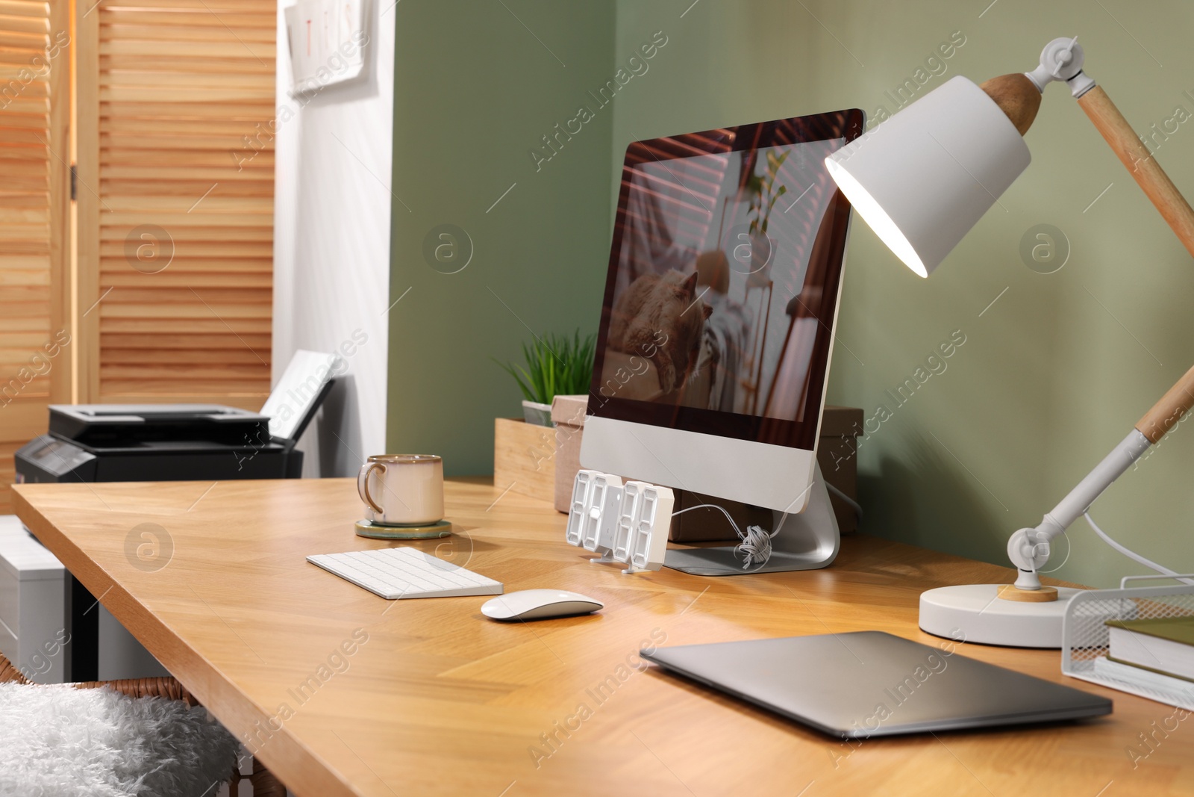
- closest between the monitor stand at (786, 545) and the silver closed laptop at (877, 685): The silver closed laptop
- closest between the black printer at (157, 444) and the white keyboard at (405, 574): The white keyboard
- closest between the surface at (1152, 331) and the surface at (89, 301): The surface at (1152, 331)
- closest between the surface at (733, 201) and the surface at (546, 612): The surface at (546, 612)
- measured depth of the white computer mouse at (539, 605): 1.54 m
